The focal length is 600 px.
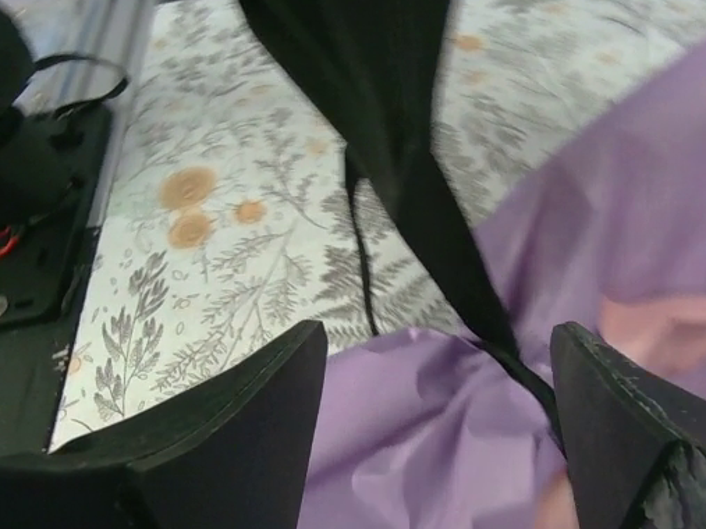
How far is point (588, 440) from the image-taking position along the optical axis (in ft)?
0.345

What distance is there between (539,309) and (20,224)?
341mm

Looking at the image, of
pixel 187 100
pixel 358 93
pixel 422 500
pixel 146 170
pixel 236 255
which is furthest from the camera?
pixel 187 100

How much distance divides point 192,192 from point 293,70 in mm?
261

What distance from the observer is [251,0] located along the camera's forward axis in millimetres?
170

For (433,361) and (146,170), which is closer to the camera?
(433,361)

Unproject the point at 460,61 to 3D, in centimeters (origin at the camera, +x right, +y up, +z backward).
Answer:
(8.3, 15.6, -45.6)

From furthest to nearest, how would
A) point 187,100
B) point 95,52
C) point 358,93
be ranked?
point 95,52 > point 187,100 > point 358,93

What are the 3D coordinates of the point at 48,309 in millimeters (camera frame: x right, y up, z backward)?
(-175, -26, -377)

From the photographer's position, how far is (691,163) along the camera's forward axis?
22.2cm

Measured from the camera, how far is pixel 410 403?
22.5 centimetres

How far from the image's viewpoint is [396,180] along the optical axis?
0.547 ft

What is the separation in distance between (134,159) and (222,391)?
393 millimetres

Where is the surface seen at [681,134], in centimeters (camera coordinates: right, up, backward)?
(12.8, 5.1, -21.8)

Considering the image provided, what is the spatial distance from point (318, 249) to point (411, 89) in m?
0.224

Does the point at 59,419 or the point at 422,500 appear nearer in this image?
the point at 422,500

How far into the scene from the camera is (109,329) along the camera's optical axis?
36.7 cm

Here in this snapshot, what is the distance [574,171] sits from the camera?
0.224 m

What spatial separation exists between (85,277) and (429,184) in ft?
0.960

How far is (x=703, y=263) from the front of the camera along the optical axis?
0.236m

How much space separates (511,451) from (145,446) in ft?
0.516

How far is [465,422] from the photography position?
0.713 feet

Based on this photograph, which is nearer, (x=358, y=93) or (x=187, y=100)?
(x=358, y=93)
